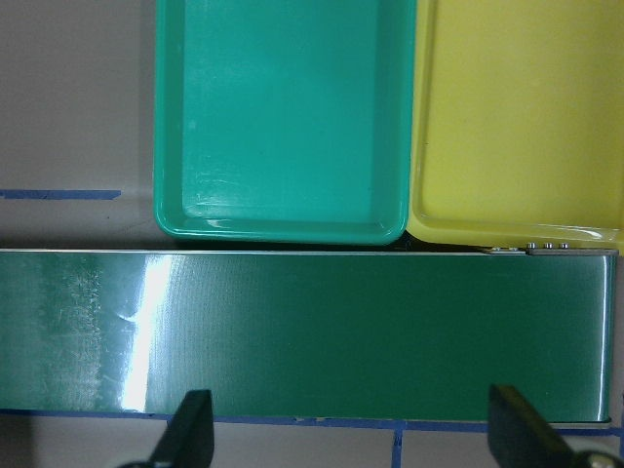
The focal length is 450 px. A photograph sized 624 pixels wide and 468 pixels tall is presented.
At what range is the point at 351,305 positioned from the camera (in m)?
0.404

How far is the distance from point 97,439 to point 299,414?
244 millimetres

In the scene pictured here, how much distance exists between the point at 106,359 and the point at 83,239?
139 mm

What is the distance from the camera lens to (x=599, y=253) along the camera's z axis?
39.6 centimetres

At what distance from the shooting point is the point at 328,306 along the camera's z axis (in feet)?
1.328

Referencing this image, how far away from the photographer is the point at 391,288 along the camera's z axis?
1.317 ft

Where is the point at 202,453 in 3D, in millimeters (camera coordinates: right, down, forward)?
(-33, 64, 133)

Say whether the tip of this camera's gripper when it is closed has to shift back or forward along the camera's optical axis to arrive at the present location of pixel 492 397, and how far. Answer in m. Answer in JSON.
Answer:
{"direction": "back", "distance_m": 0.019}

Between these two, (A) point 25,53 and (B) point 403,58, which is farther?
(A) point 25,53

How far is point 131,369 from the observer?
41.5 cm

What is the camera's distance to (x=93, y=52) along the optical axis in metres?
0.470

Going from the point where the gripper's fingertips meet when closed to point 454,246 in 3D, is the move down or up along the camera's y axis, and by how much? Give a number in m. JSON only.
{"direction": "up", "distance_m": 0.046}

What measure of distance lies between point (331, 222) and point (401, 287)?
0.343ft

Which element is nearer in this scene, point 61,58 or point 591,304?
point 591,304

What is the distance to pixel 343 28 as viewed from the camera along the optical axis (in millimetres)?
452

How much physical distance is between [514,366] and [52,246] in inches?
18.71

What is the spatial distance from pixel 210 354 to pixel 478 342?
24.0 centimetres

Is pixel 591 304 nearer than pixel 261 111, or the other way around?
pixel 591 304

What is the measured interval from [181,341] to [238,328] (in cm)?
5.4

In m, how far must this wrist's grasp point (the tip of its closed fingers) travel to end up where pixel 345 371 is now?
0.255

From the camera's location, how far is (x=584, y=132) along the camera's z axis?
0.453 metres

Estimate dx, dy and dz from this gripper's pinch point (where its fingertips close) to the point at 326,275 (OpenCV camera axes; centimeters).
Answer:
(-0.1, -2.1, 24.3)

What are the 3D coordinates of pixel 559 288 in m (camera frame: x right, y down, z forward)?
(0.214, 0.047, 0.395)

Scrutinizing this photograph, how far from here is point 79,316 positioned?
1.359ft

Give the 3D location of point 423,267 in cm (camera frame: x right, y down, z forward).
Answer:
(9.6, 3.0, 39.9)
